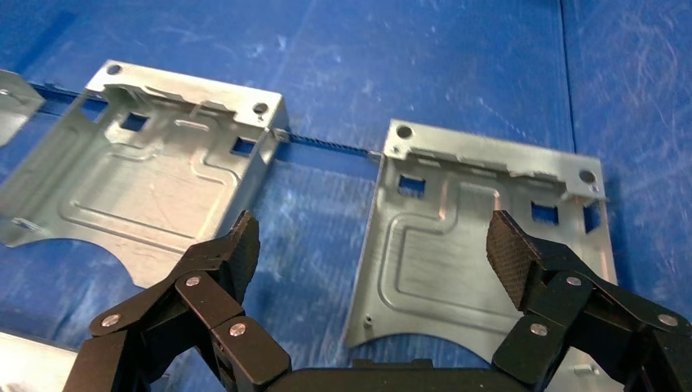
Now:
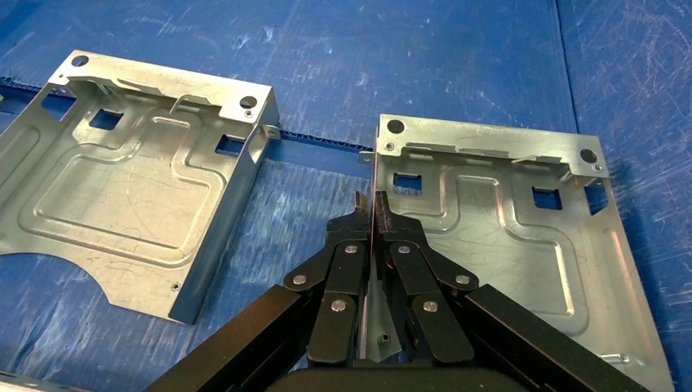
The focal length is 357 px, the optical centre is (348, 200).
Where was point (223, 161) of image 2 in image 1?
[236, 161]
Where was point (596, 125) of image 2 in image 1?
[590, 132]
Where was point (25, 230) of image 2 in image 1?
[64, 219]
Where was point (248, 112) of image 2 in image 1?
[260, 117]
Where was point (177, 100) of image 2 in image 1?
[197, 105]
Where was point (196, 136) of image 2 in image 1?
[213, 138]
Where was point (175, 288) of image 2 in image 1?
hidden
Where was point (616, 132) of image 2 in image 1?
[607, 139]
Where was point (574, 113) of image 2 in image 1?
[571, 120]
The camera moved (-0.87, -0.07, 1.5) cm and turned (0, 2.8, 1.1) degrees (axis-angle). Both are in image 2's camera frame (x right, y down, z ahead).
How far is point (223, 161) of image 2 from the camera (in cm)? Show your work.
Same point in image 1: (236, 161)
Lens distortion: small
Corrected for the turn = (236, 161) rotated by (0, -2.8, -1.1) degrees = (216, 163)
Disparity in x = 216 - 223 = -7 px, too small to triangulate
Depth by eye ≈ 18.2 cm
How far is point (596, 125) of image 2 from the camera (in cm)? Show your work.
Same point in image 1: (590, 132)
Lens distortion: small
Corrected for the turn = (590, 132) rotated by (0, -2.8, -1.1) degrees = (564, 130)
Disparity in x = 564 - 596 = -32 px
Pixels from centre = 564 - 348 = 216 px
Depth = (focal length * move right - pixels from centre * move ahead) / disparity = (357 * (-0.87) - 216 * 1.5) / (-32) = (-310.59 - 324) / (-32) = -634.59 / (-32) = 19.8 cm
